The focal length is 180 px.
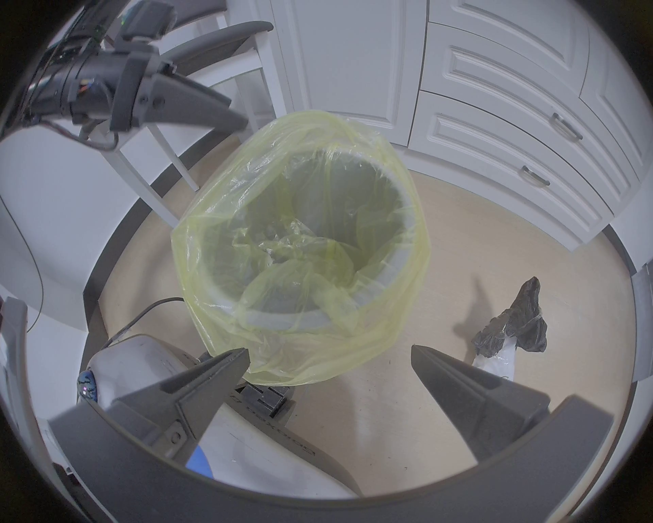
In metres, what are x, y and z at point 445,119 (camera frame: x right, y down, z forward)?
(0.314, -0.374, 0.328)

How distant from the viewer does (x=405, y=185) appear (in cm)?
16.4

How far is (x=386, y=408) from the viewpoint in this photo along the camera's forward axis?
25.8 cm

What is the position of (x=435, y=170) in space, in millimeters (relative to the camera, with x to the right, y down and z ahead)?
(354, -296, 478)

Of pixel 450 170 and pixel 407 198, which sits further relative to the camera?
pixel 450 170

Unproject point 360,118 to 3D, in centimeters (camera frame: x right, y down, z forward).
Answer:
(10.5, -44.1, 44.5)

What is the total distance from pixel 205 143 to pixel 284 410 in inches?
47.14

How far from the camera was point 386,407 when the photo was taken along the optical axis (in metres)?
0.26

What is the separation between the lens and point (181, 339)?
34.6 cm

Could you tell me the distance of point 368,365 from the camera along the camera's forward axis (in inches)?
11.79

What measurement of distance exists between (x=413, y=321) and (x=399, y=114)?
534 mm

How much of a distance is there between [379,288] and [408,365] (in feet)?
0.90

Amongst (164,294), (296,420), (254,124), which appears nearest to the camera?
(296,420)

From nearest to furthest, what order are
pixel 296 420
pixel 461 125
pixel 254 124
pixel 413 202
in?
pixel 413 202, pixel 296 420, pixel 461 125, pixel 254 124

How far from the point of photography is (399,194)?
160 mm

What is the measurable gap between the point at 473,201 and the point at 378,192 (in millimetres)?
499

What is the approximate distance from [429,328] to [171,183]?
1.22 metres

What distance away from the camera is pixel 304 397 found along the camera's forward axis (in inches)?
11.12

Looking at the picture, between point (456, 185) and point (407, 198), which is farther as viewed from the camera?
point (456, 185)

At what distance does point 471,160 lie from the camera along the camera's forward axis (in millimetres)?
374

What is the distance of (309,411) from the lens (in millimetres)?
269

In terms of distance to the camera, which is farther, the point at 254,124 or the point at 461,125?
the point at 254,124

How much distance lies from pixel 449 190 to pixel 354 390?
0.61 m
